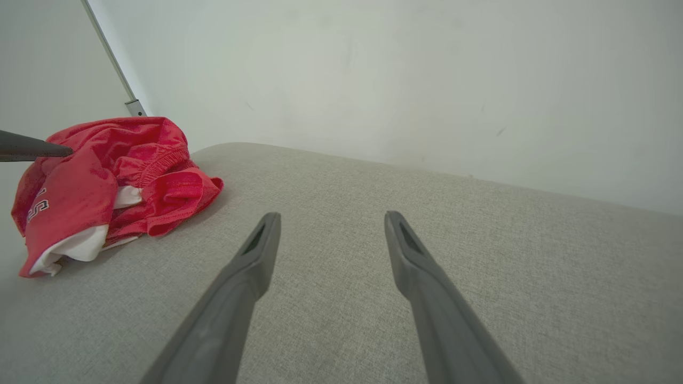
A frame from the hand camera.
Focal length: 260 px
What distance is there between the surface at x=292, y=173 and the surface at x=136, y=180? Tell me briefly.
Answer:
Roughly 171 mm.
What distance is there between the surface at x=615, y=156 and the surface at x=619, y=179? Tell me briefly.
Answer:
Roughly 37 mm.
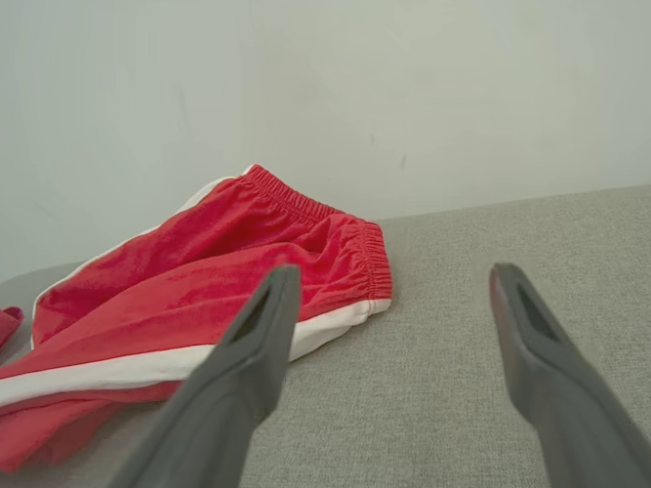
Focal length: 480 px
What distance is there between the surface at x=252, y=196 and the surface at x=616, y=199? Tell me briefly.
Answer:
Roughly 281 mm.
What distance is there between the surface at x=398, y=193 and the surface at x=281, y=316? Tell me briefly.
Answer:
Roughly 526 mm.
